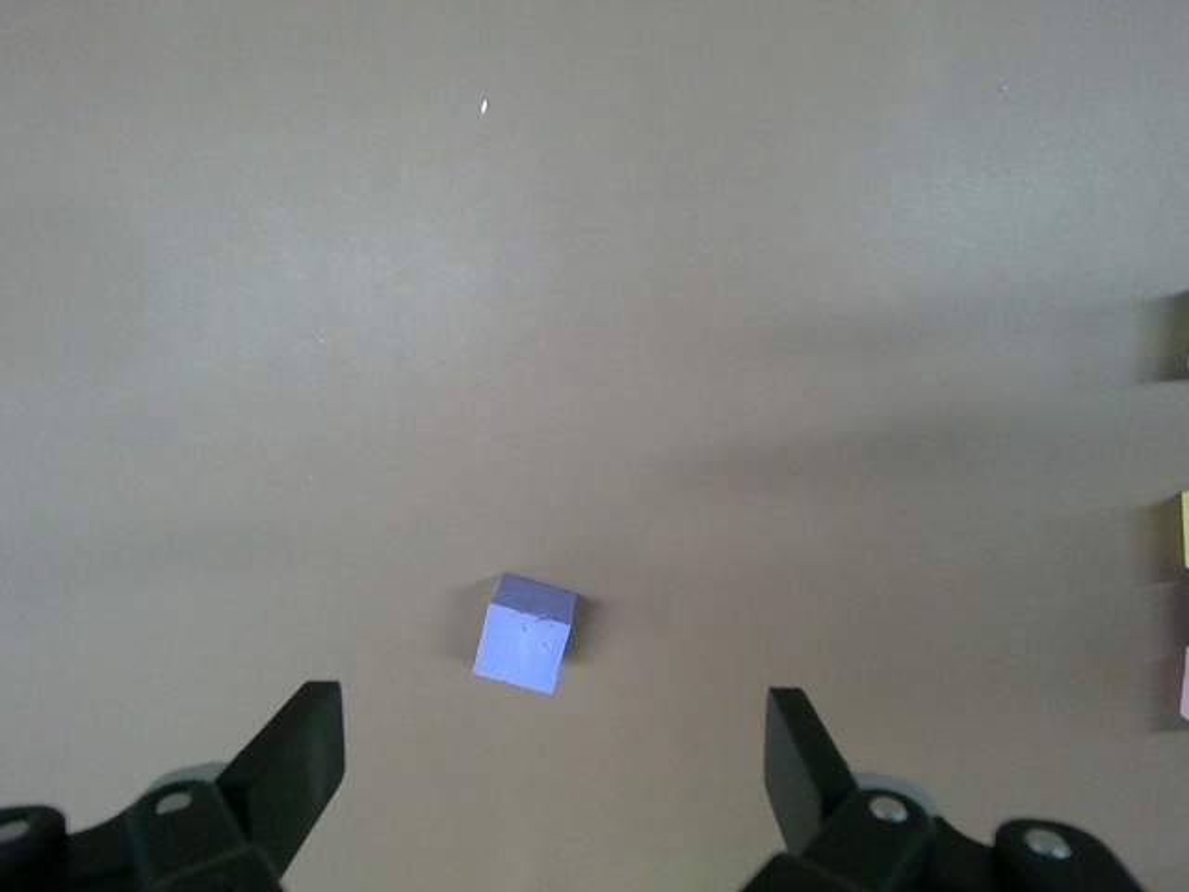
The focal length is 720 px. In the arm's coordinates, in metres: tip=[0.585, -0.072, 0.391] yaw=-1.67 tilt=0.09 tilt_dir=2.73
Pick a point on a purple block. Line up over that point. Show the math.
Purple block: pixel (530, 614)
Spot straight below the gripper: (601, 446)
Error right in the picture ~ -0.053 m
Error up in the picture ~ -0.115 m
Picture right, in the arm's axes = (cos(yaw), sin(yaw)) = (cos(-1.67), sin(-1.67)) = (-0.099, -0.995)
Picture up, in the arm's axes = (-sin(yaw), cos(yaw)) = (0.995, -0.099)
Move = error right * picture right + error up * picture up = -0.053 * (-0.099, -0.995) + (-0.115) * (0.995, -0.099) = (-0.109, 0.064) m
Target = tip + move = (0.585, -0.072) + (-0.109, 0.064) = (0.476, -0.008) m
Distance to move = sqrt((-0.109)**2 + 0.064**2) = 0.126 m
Lined up to begin with (within 0.02 m)? 0.126 >= 0.02, so no
